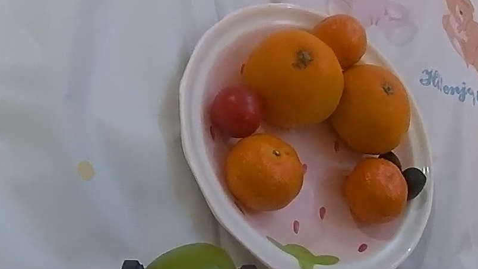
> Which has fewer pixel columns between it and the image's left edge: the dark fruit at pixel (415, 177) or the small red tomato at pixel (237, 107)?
the small red tomato
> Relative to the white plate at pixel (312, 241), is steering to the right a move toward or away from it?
toward
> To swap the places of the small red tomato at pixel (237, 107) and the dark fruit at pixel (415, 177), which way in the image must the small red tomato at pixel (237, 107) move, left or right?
right
